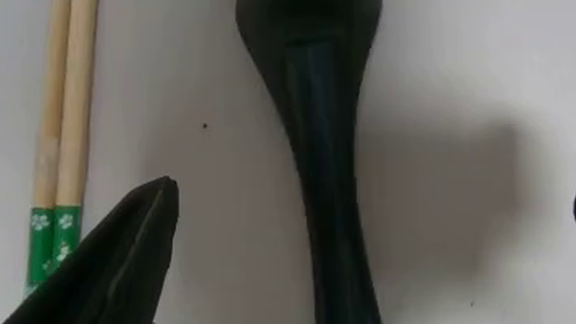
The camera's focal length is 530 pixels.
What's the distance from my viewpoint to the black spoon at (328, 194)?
15.3 cm.
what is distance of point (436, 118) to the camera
17.1 cm.
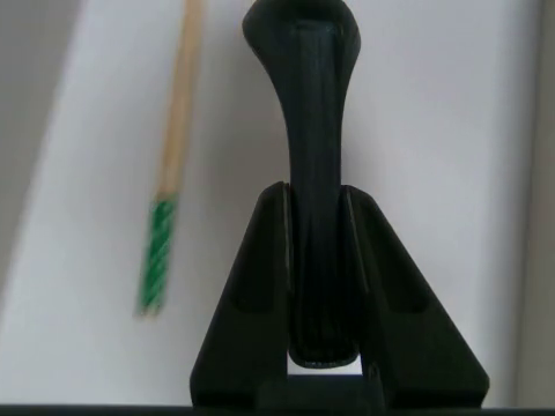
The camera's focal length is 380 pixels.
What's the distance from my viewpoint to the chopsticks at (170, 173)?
24.6 cm.
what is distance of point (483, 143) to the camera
24.6 cm.
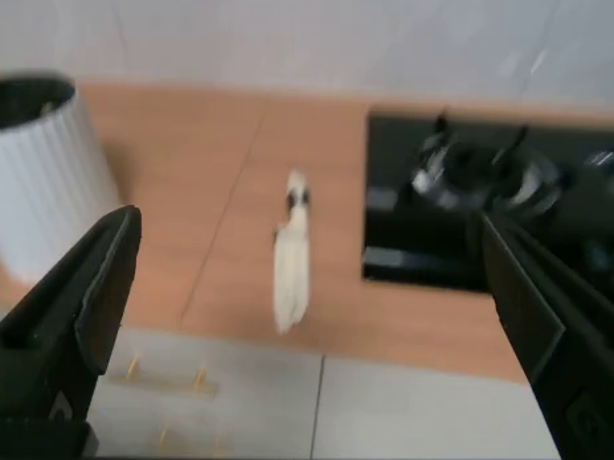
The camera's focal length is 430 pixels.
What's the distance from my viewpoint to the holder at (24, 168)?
39.6 cm.
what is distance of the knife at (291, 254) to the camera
53.2 cm.
